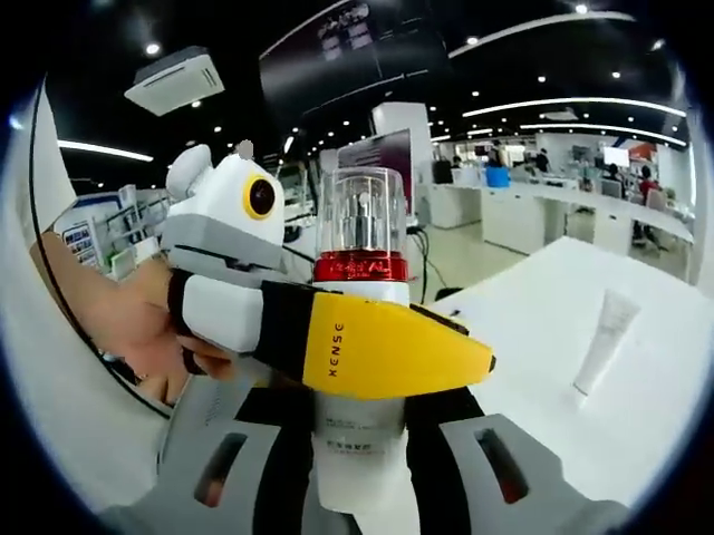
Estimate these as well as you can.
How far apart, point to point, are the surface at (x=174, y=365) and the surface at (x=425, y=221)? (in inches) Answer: It comes to 171.0 inches.
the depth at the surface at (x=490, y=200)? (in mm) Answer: The surface at (x=490, y=200) sits about 2527 millimeters away.
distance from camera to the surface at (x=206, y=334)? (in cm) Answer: The camera is 6.4 centimeters from the surface at (x=206, y=334).
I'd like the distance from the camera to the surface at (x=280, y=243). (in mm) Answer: I'd say 159 millimeters.
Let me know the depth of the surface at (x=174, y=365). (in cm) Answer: The surface at (x=174, y=365) sits about 11.7 centimeters away.
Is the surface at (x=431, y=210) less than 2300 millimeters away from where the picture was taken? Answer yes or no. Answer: No
